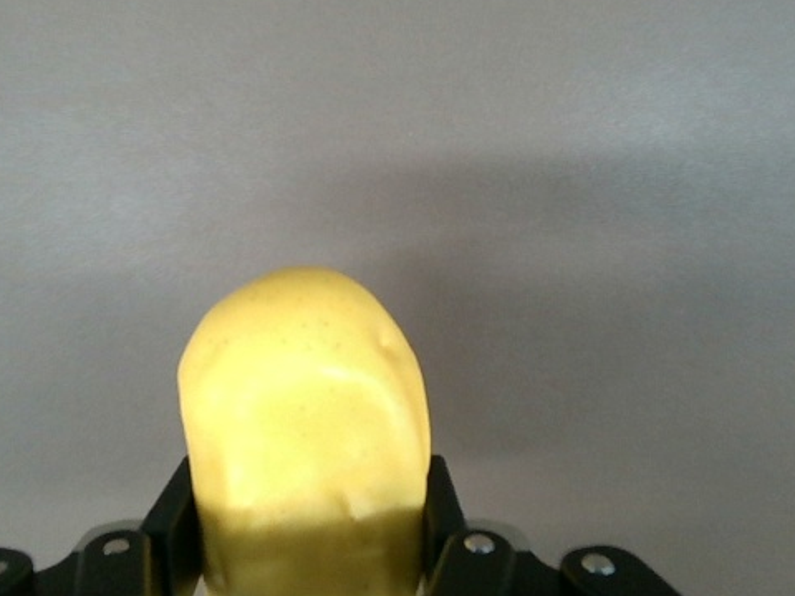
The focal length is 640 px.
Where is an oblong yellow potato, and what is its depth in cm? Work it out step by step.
Location: (303, 398)
Edge pixels: (192, 484), (430, 453)
Span in the image = √((430 − 192)² + (484 − 453)²) = 240 px
Actual span ≈ 4.9 cm
Distance from the camera = focal length × actual span / span in the image = 640 × 4.9 / 240 = 13.1 cm
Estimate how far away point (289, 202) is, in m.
0.249
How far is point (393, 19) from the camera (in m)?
0.243
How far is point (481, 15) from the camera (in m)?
0.243
